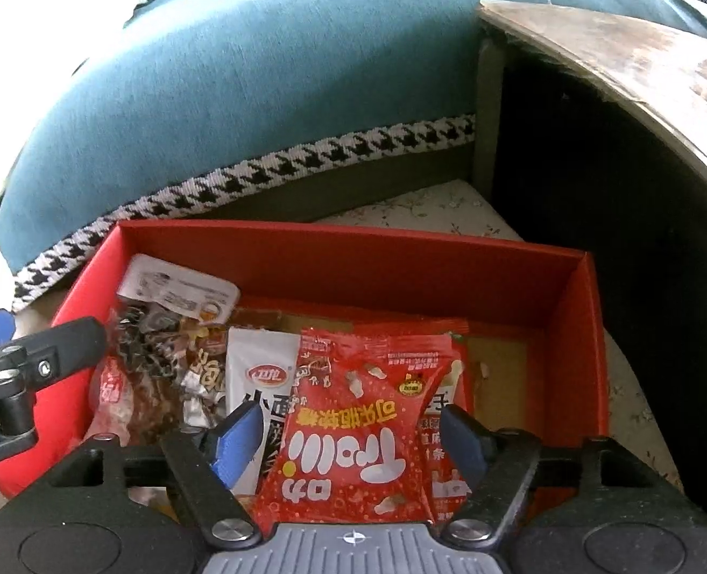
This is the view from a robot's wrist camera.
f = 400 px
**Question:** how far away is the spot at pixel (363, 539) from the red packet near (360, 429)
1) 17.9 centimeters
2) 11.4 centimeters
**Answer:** 2) 11.4 centimeters

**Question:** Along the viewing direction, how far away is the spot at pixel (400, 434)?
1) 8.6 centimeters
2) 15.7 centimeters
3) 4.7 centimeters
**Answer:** 2) 15.7 centimeters

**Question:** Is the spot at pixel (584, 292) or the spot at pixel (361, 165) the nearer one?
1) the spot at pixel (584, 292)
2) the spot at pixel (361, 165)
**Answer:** 1) the spot at pixel (584, 292)

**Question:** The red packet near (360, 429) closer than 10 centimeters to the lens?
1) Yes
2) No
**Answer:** 2) No

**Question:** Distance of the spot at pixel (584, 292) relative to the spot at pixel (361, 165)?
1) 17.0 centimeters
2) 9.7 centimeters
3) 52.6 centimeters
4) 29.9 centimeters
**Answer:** 1) 17.0 centimeters

